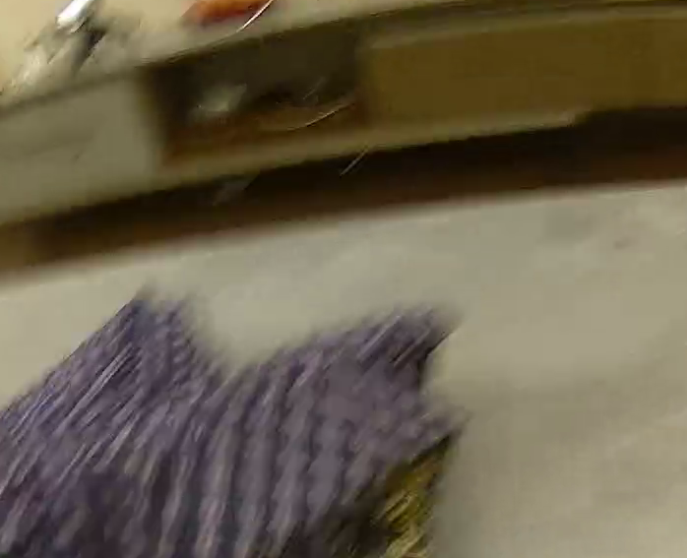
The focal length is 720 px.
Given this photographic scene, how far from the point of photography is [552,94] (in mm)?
1475

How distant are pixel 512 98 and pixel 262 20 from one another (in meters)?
0.579

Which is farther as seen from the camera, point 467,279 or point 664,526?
point 467,279

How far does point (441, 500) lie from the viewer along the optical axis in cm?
33.3

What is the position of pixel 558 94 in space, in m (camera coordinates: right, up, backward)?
(0.455, 0.389, -1.474)

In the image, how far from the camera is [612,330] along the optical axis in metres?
0.414

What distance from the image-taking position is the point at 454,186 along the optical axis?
1689 millimetres

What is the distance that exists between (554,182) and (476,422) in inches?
53.37

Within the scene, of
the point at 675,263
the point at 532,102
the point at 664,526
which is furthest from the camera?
the point at 532,102

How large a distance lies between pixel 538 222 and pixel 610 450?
236 mm

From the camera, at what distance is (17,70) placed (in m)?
1.921

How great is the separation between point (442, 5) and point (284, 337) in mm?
1215

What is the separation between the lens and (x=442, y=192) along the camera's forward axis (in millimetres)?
1681

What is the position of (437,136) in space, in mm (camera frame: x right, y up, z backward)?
(205, 305, -1560)

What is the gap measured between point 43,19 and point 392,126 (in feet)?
3.364

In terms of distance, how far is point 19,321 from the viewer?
57.0 centimetres

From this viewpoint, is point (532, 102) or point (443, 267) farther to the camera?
point (532, 102)

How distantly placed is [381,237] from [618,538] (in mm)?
320

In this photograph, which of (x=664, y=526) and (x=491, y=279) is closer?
(x=664, y=526)

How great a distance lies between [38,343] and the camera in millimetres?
532

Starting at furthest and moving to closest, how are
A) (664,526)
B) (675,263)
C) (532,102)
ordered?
(532,102) → (675,263) → (664,526)

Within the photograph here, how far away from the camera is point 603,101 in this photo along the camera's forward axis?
4.789ft

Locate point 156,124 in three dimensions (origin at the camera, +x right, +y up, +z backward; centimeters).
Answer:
(-42.2, 37.1, -168.7)
